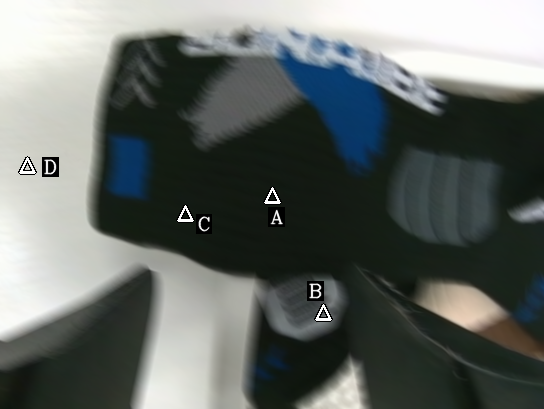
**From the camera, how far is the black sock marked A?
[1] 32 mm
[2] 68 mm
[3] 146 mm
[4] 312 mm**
[3] 146 mm

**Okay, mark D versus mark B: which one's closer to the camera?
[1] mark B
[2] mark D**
[2] mark D

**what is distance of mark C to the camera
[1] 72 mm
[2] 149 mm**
[2] 149 mm

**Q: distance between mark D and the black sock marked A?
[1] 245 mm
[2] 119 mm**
[2] 119 mm

